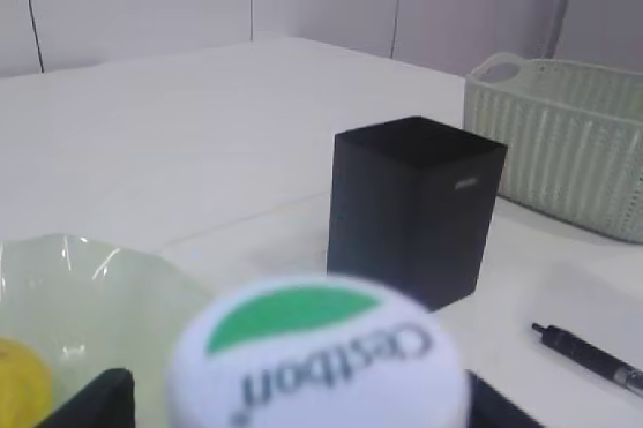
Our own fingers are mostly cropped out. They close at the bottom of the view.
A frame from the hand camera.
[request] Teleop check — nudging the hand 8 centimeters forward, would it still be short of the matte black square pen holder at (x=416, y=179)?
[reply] Yes
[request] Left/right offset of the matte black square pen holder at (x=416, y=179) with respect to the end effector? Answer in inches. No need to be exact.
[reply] 3 right
